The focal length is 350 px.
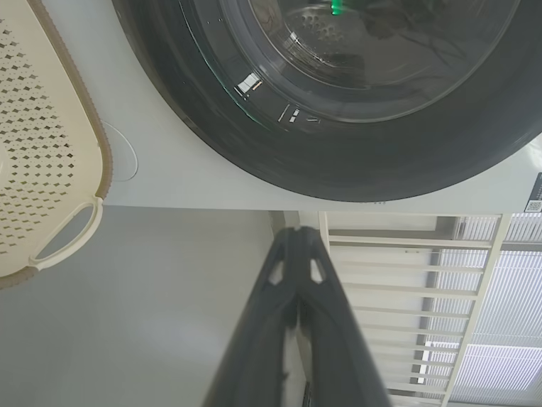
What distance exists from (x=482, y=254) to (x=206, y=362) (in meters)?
1.297

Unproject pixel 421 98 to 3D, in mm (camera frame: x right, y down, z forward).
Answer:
(164, -114, 357)

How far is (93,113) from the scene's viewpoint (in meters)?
0.434

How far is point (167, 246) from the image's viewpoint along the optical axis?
84.2cm

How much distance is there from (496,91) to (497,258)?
59.32 inches

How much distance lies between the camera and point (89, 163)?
1.503 ft

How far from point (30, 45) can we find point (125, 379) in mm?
600

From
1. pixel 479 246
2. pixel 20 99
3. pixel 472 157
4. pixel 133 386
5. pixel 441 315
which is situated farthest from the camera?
pixel 441 315

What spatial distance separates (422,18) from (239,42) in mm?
202

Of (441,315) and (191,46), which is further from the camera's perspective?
(441,315)

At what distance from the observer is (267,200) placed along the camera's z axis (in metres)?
0.504

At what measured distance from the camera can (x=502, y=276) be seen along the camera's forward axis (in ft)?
5.189

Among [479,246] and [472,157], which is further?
[479,246]

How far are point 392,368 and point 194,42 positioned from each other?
2.633 meters

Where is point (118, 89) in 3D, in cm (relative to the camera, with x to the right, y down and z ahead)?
(-19.1, -14.3, 44.4)

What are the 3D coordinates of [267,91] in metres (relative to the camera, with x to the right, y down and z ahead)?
(-0.003, -0.128, 0.392)

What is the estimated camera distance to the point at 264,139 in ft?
1.294

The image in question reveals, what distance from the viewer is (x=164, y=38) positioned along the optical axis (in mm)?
347

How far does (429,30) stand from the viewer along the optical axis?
33.7cm

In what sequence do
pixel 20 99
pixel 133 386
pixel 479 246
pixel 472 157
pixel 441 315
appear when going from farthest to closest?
pixel 441 315 → pixel 479 246 → pixel 133 386 → pixel 20 99 → pixel 472 157

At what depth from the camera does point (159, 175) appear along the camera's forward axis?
1.713 feet

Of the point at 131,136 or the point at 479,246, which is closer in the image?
the point at 131,136

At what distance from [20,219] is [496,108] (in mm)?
533
